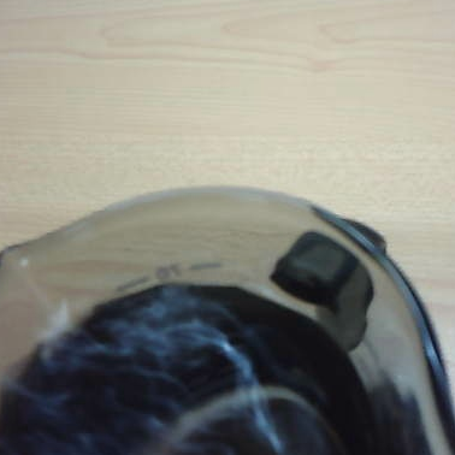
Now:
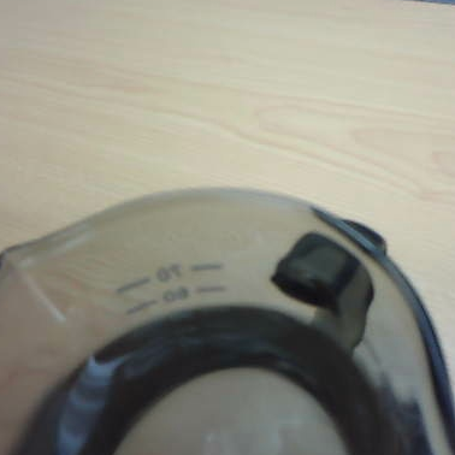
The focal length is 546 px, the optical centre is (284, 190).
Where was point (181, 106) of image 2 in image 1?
[8, 44]
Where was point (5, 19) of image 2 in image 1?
out of view
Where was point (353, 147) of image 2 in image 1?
[225, 40]
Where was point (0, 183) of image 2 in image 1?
out of view
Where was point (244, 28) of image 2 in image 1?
out of view
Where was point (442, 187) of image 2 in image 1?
[336, 55]
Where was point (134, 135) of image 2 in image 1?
out of view
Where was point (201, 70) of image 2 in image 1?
[33, 6]
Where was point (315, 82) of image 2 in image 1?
out of view
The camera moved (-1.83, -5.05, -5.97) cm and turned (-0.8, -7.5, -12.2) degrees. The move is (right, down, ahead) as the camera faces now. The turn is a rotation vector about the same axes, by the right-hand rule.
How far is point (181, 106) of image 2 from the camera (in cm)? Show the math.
Same point in image 1: (8, 44)
Lens distortion: small
Without the rotation = (8, 44) rotated by (0.8, 7.5, 12.2) degrees = (126, -2)
Shift in y = -2 - 106 = -108 px
Pixels from centre = -2 - 190 = -192 px
Depth = (focal length * move down - pixels from centre * move ahead) / shift = (546 * (-5.05) - (-192) * (-5.97)) / (-108) = (-2757.3 - 1146.24) / (-108) = -3903.54 / (-108) = 36.1 cm
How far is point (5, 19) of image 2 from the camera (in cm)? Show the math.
Same point in image 1: out of view, so can't triangulate
Depth ≈ 49.2 cm
